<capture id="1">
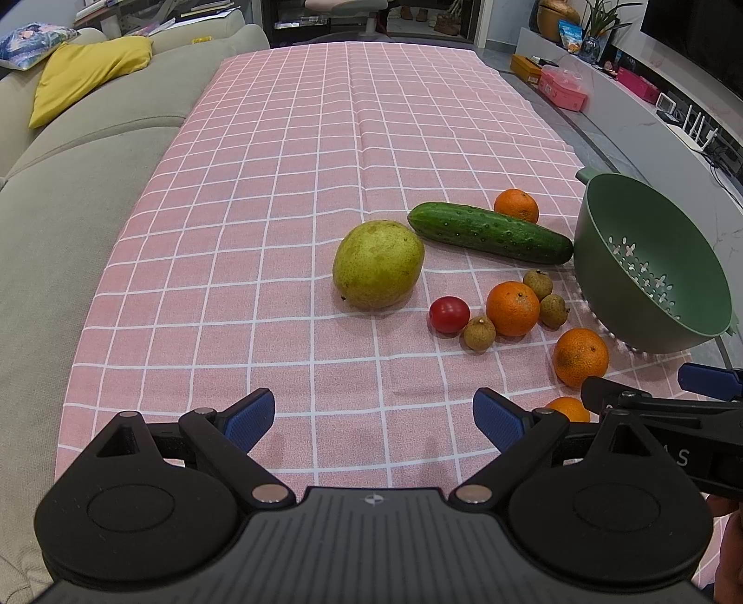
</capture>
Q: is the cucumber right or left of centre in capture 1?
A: right
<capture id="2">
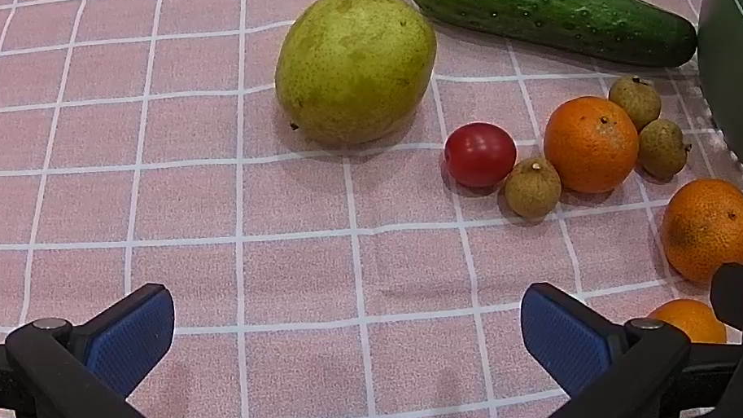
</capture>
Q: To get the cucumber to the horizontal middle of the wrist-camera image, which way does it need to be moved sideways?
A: left
